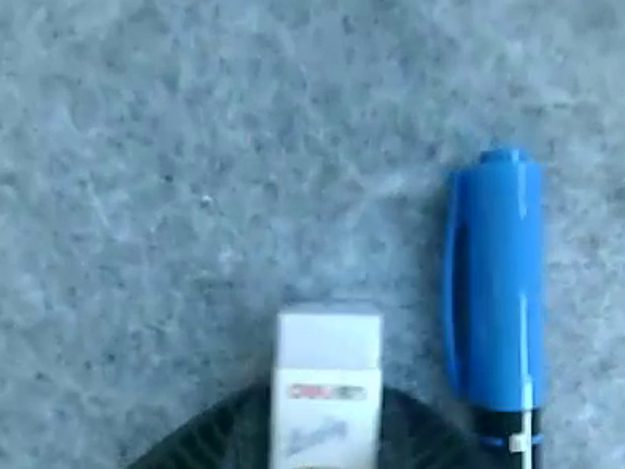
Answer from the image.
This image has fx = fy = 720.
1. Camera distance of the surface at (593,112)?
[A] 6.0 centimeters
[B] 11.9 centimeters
B
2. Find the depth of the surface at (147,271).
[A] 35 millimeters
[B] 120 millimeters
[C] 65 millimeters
B
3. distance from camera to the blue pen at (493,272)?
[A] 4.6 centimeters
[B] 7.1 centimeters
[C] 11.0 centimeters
C
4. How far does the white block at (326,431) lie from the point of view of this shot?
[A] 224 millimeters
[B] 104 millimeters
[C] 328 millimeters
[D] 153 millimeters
B
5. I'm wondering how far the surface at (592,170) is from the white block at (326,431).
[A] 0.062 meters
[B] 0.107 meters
A
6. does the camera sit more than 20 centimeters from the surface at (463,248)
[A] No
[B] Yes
A
